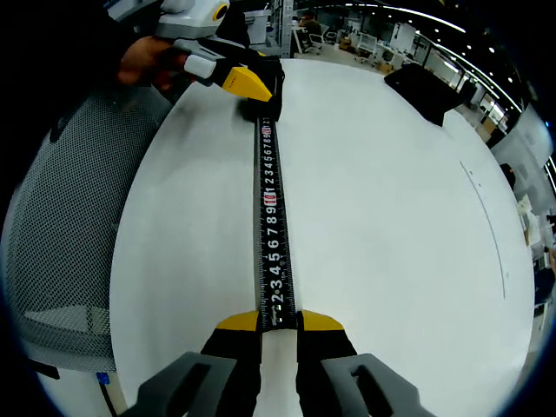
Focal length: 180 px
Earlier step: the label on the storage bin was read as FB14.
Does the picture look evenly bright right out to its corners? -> No, the corners are dark and the view is bowed like a wide-angle lens.
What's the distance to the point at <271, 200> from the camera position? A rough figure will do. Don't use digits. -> fourteen centimetres
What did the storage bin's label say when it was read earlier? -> The storage bin's label said FB14.
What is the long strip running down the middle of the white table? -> It is the black blade of a tape measure, marked with numbers.
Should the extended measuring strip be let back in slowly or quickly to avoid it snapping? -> Slowly
